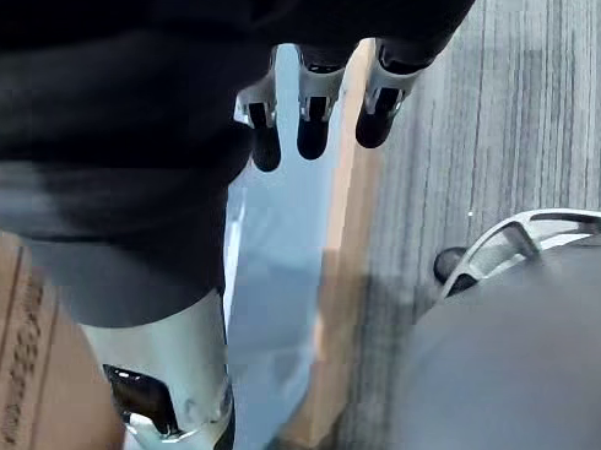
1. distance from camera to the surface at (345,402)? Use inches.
22.9 in.
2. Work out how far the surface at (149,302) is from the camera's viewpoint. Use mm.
58 mm.
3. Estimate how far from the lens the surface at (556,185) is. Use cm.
57.9 cm.
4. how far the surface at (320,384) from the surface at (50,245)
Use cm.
47.2 cm.
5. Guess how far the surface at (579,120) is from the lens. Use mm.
588 mm.
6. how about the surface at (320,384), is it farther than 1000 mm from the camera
Nope.
